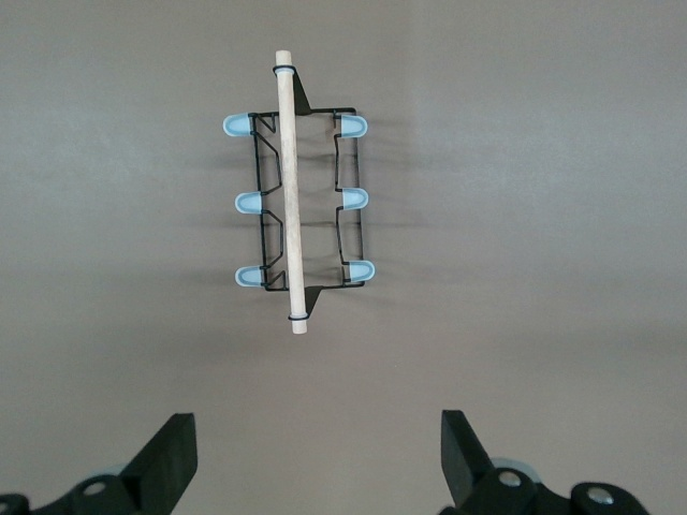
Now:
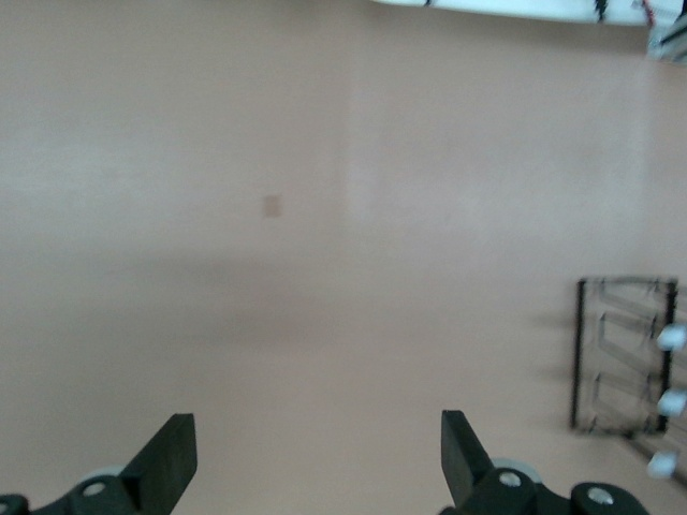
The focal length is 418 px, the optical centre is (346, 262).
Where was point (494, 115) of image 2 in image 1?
[575, 18]
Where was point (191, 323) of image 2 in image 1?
[251, 261]
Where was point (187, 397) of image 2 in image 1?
[248, 341]
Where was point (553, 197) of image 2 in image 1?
[640, 108]
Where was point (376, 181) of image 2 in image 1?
[447, 98]
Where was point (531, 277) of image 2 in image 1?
[616, 197]
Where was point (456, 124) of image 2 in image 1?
[534, 31]
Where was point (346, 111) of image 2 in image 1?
[412, 20]
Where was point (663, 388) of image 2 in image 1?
out of view
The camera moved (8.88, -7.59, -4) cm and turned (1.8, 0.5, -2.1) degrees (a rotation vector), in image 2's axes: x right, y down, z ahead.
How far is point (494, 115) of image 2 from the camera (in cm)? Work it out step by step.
Same point in image 1: (575, 18)
Lens distortion: small
With the camera's turn undone = (575, 18) rotated by (-1.8, -0.5, 2.1) degrees = (575, 45)
Disparity in x = 575 - 494 = 81 px
Pixels from centre = 575 - 346 = 229 px
Depth = (focal length · move right - pixels from centre · move ahead) / disparity = (418 · 8.88 - 229 · (-4)) / 81 = (3711.84 - (-916)) / 81 = 4627.84 / 81 = 57.1 cm
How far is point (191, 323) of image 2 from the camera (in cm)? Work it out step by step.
Same point in image 1: (251, 261)
Lens distortion: small
With the camera's turn undone = (251, 261) rotated by (-1.8, -0.5, 2.1) degrees = (247, 271)
Disparity in x = 247 - 191 = 56 px
Pixels from centre = 247 - 346 = -99 px
Depth = (focal length · move right - pixels from centre · move ahead) / disparity = (418 · 8.88 - (-99) · (-4)) / 56 = (3711.84 - 396) / 56 = 3315.84 / 56 = 59.2 cm
